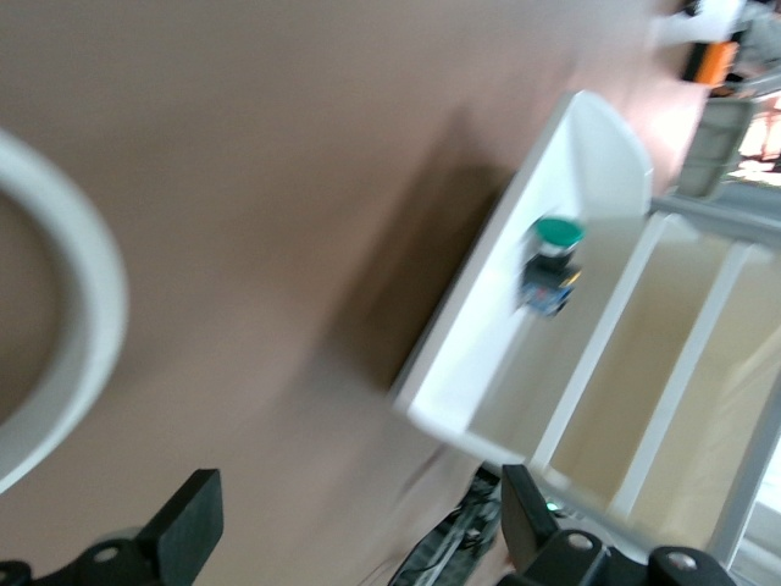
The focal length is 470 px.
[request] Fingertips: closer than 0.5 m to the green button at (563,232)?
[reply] Yes
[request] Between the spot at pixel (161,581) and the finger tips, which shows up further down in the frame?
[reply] The spot at pixel (161,581)
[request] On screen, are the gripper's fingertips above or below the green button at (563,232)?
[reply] Below
